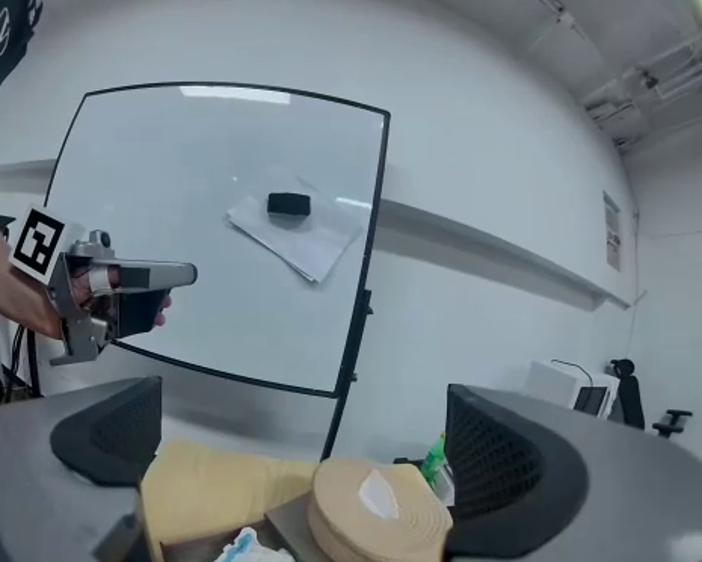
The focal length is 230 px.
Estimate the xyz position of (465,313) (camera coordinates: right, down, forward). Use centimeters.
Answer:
(59.6, 16.4, 115.3)

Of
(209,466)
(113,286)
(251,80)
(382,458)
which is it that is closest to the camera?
(113,286)

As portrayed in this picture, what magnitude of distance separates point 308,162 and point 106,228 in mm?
670

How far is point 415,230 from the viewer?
1.08m

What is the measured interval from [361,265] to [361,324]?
16.6 cm

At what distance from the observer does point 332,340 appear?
2.065 feet

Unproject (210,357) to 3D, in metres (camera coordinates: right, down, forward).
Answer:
(-0.389, 0.220, 0.544)

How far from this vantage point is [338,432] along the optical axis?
3.313ft

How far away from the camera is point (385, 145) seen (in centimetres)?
66.2

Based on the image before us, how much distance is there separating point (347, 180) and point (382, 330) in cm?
67.0

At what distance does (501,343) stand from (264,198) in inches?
55.55

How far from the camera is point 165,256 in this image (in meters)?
0.51

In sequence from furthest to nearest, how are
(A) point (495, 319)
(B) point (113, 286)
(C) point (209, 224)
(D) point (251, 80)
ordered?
(A) point (495, 319) → (D) point (251, 80) → (C) point (209, 224) → (B) point (113, 286)

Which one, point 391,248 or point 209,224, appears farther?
point 391,248

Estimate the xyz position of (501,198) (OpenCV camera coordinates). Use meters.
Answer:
(0.730, -0.383, 0.997)

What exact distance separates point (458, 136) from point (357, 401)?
51.85 inches

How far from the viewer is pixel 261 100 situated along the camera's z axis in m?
0.56

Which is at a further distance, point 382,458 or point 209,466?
point 382,458

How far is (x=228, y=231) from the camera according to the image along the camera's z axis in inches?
21.64

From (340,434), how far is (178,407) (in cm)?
79.4

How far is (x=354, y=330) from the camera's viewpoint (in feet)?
2.11

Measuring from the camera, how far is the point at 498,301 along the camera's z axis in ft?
3.98

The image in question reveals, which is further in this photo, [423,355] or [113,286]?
[423,355]
